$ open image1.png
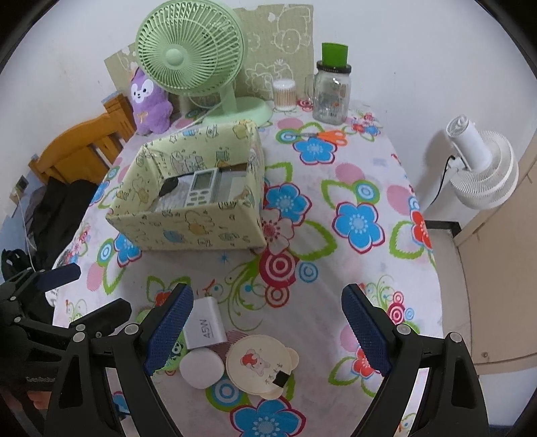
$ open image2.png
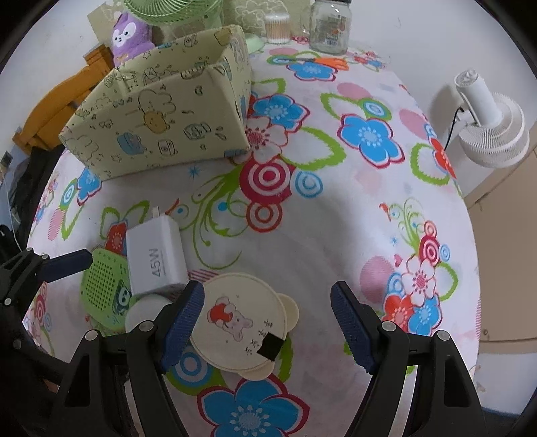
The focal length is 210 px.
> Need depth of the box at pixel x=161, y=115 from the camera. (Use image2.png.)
It's 126 mm away.
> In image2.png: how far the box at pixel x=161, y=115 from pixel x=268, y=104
I'd say 141 mm.
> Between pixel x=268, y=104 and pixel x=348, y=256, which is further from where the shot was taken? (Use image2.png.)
It's pixel x=268, y=104.
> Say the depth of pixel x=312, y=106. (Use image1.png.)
It's about 452 mm away.
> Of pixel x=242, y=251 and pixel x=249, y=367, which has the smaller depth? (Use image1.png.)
That's pixel x=249, y=367.
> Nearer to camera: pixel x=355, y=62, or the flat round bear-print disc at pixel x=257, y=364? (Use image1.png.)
Should be the flat round bear-print disc at pixel x=257, y=364.
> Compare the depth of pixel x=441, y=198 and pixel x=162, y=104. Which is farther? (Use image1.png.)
I'd go with pixel x=441, y=198.
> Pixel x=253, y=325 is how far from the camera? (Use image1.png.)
I'd say 225 mm.
